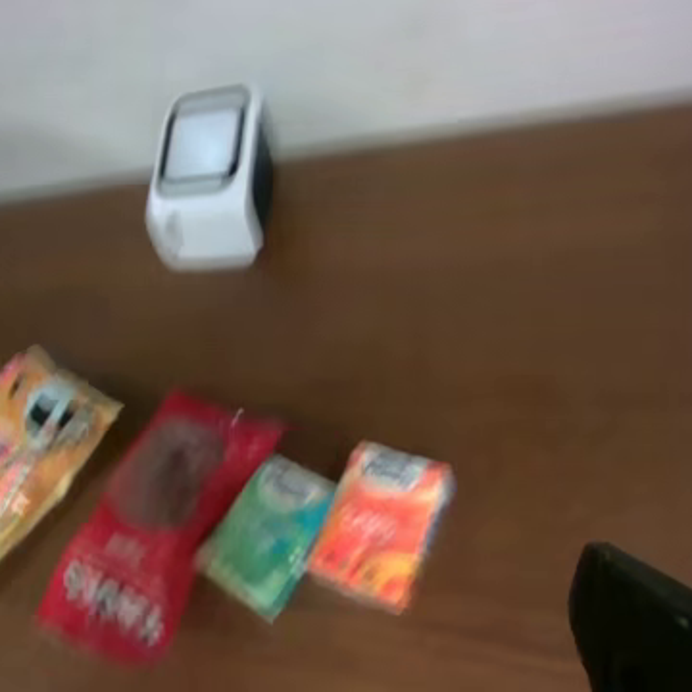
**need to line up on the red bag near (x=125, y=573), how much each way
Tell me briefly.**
Roughly 3.2 inches to the left and 7.5 inches down.

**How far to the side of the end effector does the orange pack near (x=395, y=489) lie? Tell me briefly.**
2.6 inches to the right, roughly.

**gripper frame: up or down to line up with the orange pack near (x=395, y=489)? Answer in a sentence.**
In the gripper frame, pointing straight at the orange pack near (x=395, y=489) requires the gripper to move down.

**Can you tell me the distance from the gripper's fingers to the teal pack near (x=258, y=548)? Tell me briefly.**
About 9.9 inches from the teal pack near (x=258, y=548).

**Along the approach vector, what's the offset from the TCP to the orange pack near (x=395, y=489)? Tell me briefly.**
About 7.8 inches.

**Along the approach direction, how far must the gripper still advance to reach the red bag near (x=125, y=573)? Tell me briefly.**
About 7.5 inches, forward only.

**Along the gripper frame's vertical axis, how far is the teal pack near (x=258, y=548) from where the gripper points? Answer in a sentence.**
In the gripper frame, the vertical correction needed to align with the teal pack near (x=258, y=548) is 6.6 inches down.

